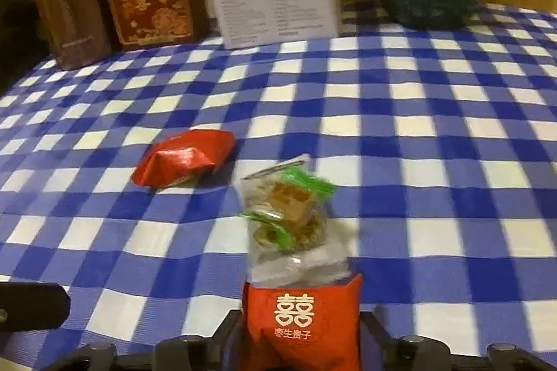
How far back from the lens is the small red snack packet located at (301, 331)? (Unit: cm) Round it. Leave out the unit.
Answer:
13
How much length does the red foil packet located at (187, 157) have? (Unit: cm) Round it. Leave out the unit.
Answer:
8
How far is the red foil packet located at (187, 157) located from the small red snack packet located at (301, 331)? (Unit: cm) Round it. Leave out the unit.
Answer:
17
